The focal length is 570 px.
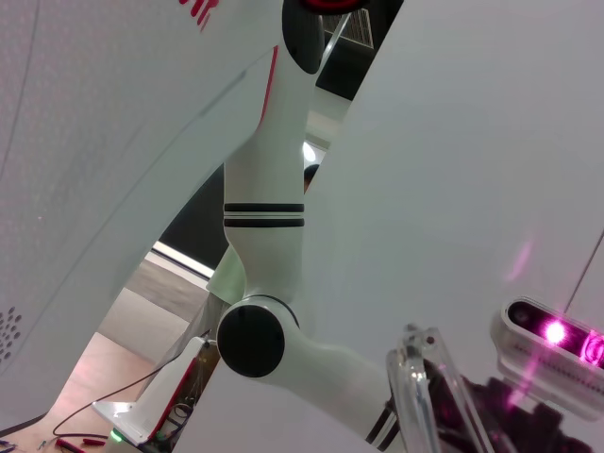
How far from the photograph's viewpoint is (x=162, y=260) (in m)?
3.331

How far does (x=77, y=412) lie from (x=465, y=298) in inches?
64.68

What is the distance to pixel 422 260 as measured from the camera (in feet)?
2.509

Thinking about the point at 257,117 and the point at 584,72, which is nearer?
the point at 257,117

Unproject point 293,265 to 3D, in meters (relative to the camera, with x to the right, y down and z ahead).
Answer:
(-0.013, 0.032, 0.496)

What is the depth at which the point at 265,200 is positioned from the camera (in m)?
0.472

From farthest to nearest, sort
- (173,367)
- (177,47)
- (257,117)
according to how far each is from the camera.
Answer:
(173,367), (257,117), (177,47)

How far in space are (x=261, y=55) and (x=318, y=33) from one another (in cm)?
10.1

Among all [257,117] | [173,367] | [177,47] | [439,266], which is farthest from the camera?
[173,367]

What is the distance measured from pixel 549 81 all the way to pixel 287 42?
50.6 cm

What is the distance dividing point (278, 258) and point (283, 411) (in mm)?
353

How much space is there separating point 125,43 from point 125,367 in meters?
2.388

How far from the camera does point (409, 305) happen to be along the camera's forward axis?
29.82 inches

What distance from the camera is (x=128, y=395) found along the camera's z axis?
1.963 metres

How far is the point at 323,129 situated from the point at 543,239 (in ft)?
8.864

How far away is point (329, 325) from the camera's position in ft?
2.533

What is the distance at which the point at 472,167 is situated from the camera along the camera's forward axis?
774 millimetres

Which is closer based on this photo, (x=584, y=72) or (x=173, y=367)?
(x=584, y=72)

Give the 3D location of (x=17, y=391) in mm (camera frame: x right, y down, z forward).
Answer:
(-141, 79, 279)

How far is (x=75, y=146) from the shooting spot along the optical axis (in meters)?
0.230

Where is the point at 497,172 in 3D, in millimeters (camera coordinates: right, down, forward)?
(252, -75, 767)

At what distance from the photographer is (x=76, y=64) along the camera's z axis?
0.209 meters

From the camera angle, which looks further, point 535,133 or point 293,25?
point 535,133
